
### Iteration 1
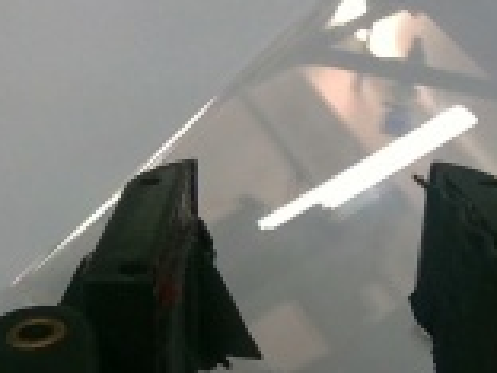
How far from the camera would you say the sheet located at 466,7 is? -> approx. 8.0 in
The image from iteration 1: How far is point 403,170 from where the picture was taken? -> approx. 6.9 in
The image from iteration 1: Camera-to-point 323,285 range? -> approx. 6.3 in

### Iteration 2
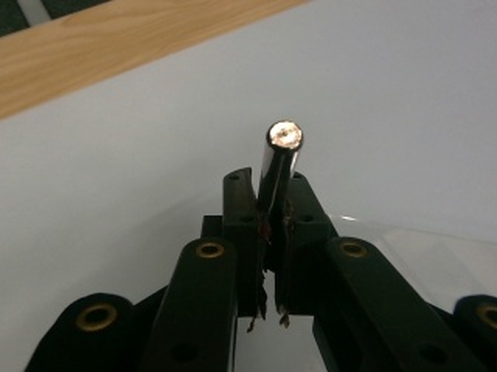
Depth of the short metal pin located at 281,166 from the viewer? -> approx. 3.0 in
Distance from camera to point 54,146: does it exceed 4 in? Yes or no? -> yes
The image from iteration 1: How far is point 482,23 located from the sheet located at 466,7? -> approx. 0.3 in
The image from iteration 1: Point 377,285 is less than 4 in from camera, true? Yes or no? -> no
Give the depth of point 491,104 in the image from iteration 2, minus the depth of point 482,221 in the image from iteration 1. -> 4.1 in
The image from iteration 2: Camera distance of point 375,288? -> approx. 2.5 in
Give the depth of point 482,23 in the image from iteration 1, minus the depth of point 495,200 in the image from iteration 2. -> 1.5 in
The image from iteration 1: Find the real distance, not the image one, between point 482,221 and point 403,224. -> approx. 3.2 in
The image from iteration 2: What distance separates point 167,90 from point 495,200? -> approx. 6.7 in
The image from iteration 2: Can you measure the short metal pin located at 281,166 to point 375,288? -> approx. 1.2 in
